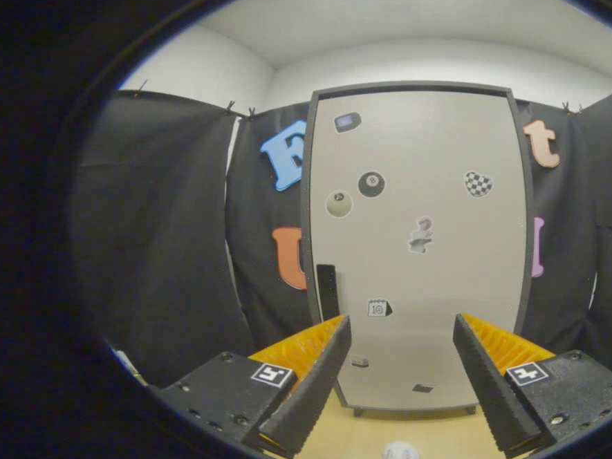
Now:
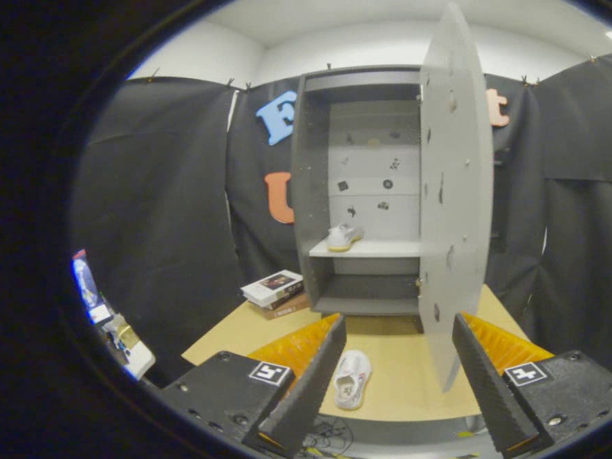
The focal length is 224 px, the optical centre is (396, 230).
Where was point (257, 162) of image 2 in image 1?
[263, 212]
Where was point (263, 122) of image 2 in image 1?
[269, 160]
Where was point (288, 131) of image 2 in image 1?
[298, 174]
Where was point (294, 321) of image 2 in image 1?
hidden
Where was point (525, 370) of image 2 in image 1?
on the gripper
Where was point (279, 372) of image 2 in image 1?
on the gripper
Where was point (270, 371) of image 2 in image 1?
on the gripper
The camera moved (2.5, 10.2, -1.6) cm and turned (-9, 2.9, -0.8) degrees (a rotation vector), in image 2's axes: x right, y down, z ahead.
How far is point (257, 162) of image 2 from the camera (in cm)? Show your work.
In image 1: (263, 212)
Lens distortion: too large to triangulate
Depth ≈ 75.2 cm
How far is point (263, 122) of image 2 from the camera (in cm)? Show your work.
In image 1: (269, 160)
Lens distortion: too large to triangulate
Depth ≈ 74.2 cm
